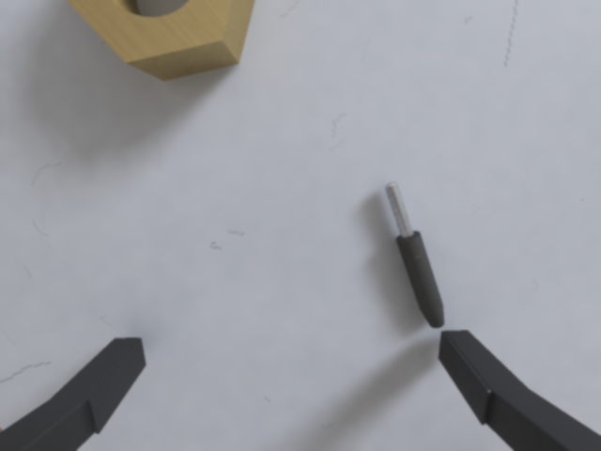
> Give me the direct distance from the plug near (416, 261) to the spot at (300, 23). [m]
0.077m.
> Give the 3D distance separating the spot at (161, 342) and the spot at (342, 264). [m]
0.071m.
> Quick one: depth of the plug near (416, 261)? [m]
0.094m.
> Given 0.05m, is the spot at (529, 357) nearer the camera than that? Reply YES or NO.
NO.
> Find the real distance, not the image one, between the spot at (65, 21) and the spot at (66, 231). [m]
0.061m.
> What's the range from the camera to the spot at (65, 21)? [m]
0.083m.
